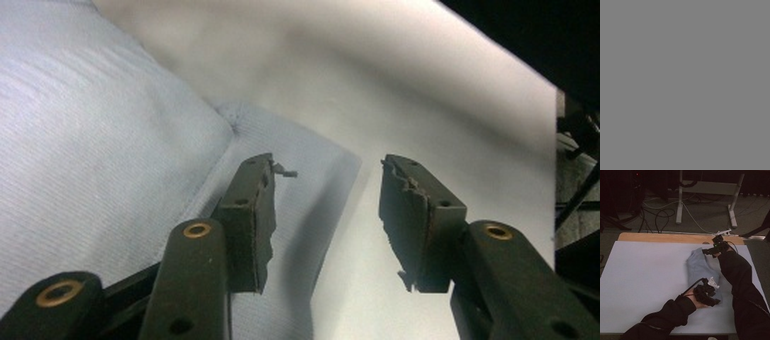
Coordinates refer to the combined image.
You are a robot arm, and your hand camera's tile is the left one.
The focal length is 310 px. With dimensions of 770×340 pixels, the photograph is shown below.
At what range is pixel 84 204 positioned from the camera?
123mm

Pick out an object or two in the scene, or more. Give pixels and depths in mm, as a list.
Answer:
- garment (86, 142): 129 mm

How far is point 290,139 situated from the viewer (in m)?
0.166

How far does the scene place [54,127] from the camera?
4.94 inches

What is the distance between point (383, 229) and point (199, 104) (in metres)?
0.113

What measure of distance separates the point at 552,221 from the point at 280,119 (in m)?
0.163

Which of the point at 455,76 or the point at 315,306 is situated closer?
the point at 315,306

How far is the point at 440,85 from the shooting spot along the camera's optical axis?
20.2 centimetres

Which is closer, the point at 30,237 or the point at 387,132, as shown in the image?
the point at 30,237

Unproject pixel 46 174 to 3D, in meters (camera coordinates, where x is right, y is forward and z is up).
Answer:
(-0.100, 0.120, -0.002)

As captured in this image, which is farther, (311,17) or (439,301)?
(311,17)

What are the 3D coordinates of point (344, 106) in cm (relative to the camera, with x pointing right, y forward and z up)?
(2.6, 18.1, 3.7)

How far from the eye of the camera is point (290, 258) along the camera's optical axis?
134 mm

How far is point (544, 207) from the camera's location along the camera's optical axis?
0.175 metres

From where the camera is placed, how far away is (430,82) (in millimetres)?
202

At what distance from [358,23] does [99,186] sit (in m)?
0.188

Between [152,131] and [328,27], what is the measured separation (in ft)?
0.443

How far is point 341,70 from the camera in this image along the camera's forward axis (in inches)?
7.62
